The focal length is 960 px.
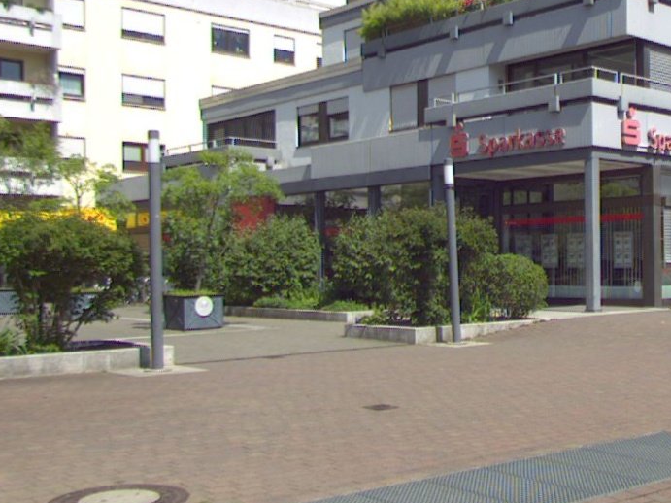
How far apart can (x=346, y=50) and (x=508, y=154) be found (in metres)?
12.9

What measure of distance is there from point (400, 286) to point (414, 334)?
114cm

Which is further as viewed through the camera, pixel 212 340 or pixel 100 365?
pixel 212 340

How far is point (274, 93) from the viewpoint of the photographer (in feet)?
110

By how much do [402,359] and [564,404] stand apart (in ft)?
14.7

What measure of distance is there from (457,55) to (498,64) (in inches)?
49.6

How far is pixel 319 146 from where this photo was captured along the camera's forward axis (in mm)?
27984

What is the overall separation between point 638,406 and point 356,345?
7710 millimetres

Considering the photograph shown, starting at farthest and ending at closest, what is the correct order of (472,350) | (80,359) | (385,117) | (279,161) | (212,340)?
1. (279,161)
2. (385,117)
3. (212,340)
4. (472,350)
5. (80,359)

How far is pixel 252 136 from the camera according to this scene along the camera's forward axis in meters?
35.4

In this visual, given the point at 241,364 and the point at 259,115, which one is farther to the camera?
the point at 259,115

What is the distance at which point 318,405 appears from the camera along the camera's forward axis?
8.99 metres

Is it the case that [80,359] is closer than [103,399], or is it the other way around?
[103,399]

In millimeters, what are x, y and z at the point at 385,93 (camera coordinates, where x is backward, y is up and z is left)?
(-28777, 4529, -1536)

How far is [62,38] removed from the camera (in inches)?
1565

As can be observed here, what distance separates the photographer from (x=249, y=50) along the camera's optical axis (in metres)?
44.8

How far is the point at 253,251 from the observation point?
26.6 metres

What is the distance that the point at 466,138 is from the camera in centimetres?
2311

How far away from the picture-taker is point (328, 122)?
3119cm

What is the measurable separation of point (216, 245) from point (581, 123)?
440 inches

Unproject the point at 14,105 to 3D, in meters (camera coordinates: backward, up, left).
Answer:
(-36.99, 5.15, 11.54)

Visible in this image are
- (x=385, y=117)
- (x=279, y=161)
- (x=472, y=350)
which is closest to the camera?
(x=472, y=350)

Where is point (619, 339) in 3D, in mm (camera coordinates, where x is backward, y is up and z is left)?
(-15150, -1371, -4594)
